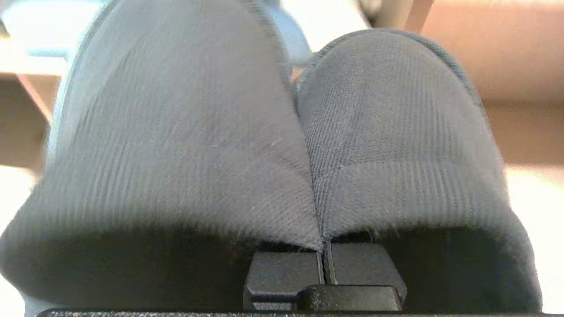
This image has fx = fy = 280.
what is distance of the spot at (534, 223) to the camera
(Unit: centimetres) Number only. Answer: 86.0
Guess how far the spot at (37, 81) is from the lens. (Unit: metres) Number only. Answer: 0.616
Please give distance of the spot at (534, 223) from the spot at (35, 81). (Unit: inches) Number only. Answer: 54.6
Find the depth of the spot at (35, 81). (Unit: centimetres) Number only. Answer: 61.5
